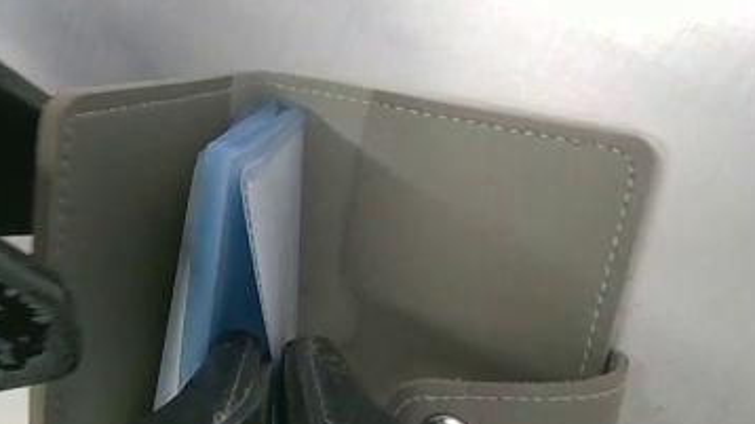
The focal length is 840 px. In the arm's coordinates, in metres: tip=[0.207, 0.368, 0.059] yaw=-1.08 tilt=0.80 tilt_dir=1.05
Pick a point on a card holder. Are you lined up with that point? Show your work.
Card holder: at (471, 233)
Where the gripper would land if lowered straight down: (380, 293)
Error right in the image ≈ 0.019 m
Error up in the image ≈ 0.016 m
Image right, in the arm's axes = (cos(yaw), sin(yaw)) = (cos(-1.08), sin(-1.08)) = (0.471, -0.882)
Image up, in the arm's axes = (-sin(yaw), cos(yaw)) = (0.882, 0.471)
Move = error right × image right + error up × image up = 0.019 × (0.471, -0.882) + 0.016 × (0.882, 0.471) = (0.023, -0.009) m
Target = tip + move = (0.207, 0.368) + (0.023, -0.009) = (0.230, 0.359) m
Length of the move = √(0.023² + (-0.009)²) = 0.025 m
Lined up (within 0.02 m)? 0.025 ≥ 0.02, so no
